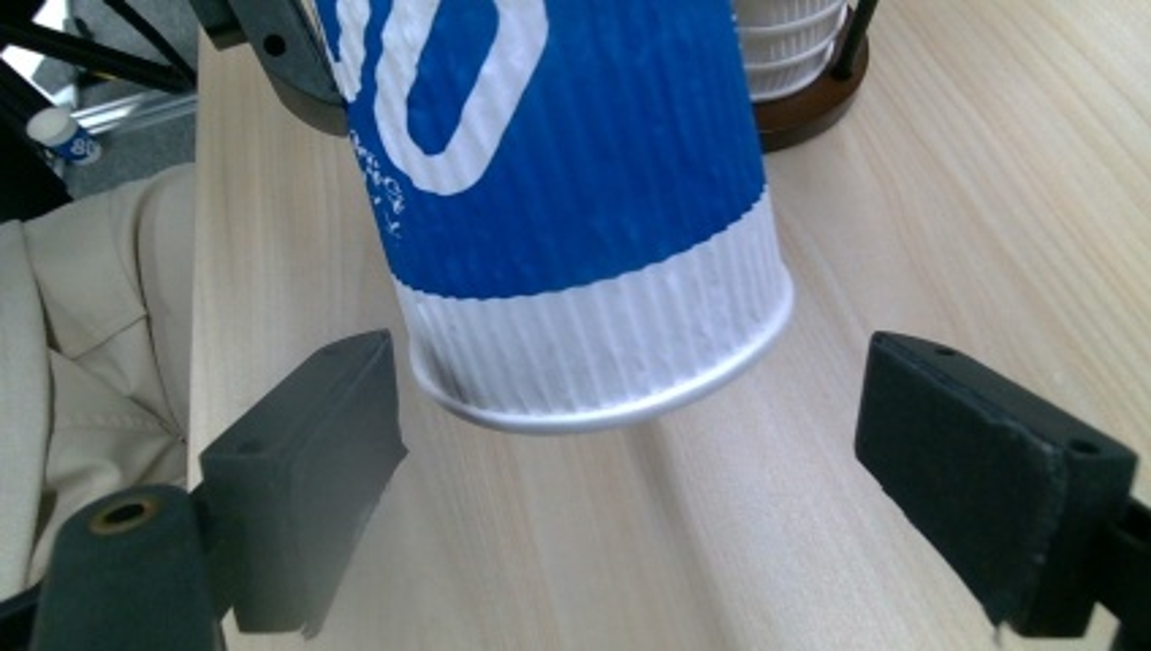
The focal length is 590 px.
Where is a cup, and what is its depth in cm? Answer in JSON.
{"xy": [552, 128], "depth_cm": 7.6}
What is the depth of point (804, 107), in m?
0.23
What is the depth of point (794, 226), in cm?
21.7
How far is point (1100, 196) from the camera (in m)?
0.21
